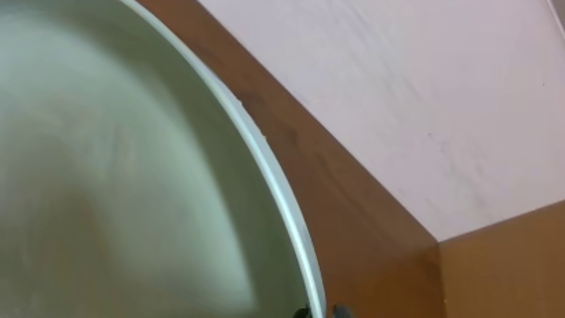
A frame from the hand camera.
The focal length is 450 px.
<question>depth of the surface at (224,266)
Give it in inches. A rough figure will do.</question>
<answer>About 4in</answer>
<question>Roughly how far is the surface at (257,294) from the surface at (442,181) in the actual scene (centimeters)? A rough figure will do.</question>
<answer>About 83cm</answer>
